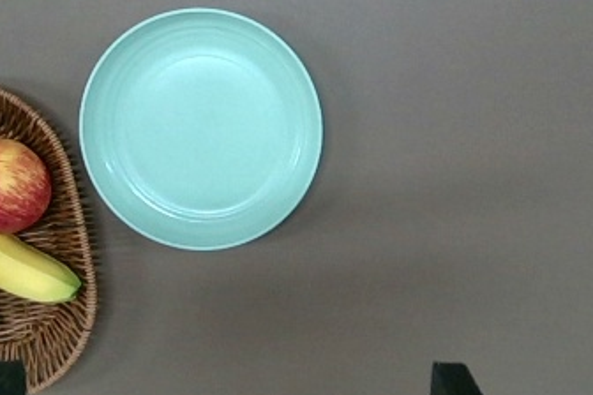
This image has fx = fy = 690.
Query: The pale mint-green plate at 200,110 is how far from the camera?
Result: I'd estimate 56.8 centimeters.
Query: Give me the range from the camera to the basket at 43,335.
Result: It's 59.1 centimeters away.
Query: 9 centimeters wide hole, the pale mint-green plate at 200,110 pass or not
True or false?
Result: false
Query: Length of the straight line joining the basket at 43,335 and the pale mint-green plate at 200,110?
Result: It's about 24.1 centimeters.
